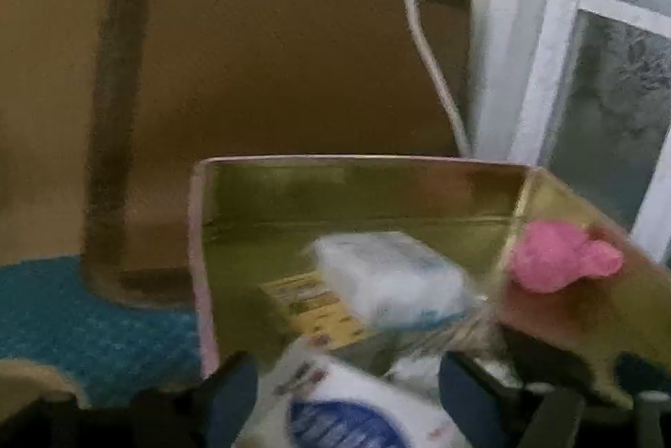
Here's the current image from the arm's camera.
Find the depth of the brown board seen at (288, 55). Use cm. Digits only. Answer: 40.4
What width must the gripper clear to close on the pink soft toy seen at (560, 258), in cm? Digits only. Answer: 5.1
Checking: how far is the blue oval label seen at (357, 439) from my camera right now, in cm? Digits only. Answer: 21.7
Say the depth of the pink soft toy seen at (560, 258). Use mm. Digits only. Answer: 363
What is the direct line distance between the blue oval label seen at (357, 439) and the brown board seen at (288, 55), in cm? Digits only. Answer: 30.8
